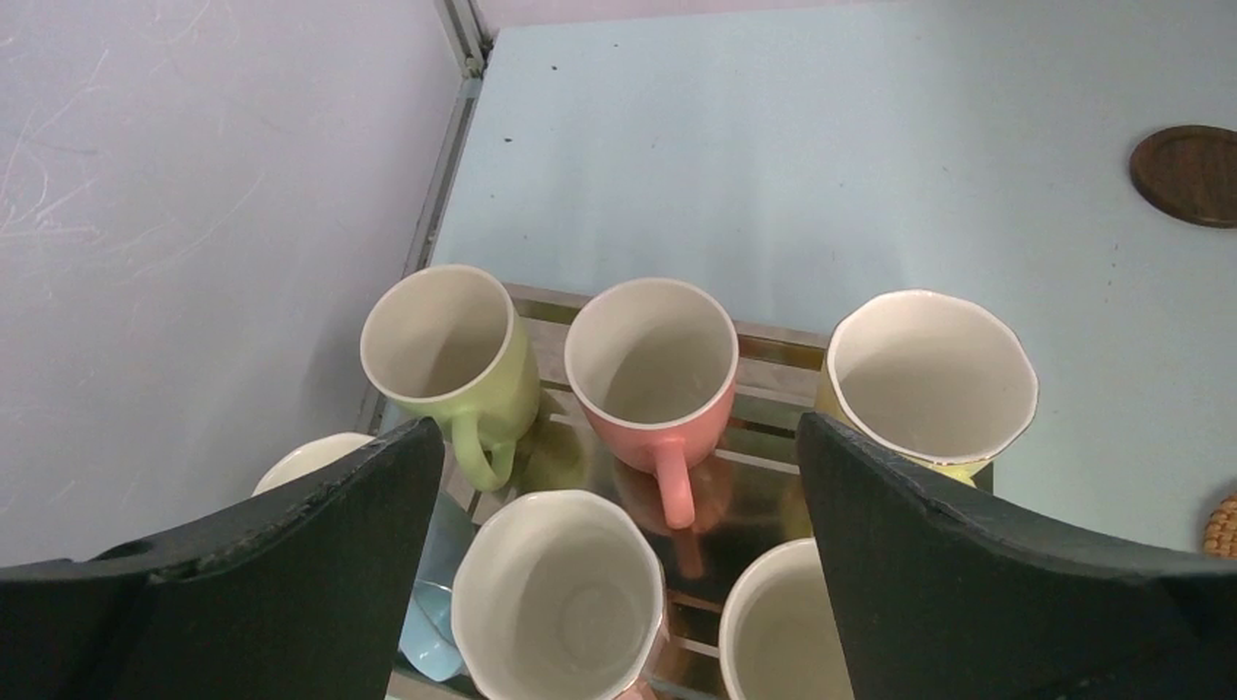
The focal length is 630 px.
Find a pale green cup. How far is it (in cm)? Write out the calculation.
Location: (448, 360)
Endpoints: (392, 289), (528, 427)
Apparent size = √((528 − 392)² + (427 − 289)²) = 194 px
Physical size ≈ 10.6 cm
Distance = focal length × physical size ÷ apparent size = 630 × 10.6 ÷ 194 = 34.4 cm
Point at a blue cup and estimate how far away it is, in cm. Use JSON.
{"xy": [426, 640], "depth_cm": 24.6}
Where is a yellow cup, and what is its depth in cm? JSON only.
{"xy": [929, 382], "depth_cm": 30.8}
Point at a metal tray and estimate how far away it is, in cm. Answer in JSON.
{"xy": [744, 484], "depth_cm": 36.2}
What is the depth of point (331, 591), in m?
0.094
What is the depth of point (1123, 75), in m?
0.477
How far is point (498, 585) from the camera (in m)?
0.277
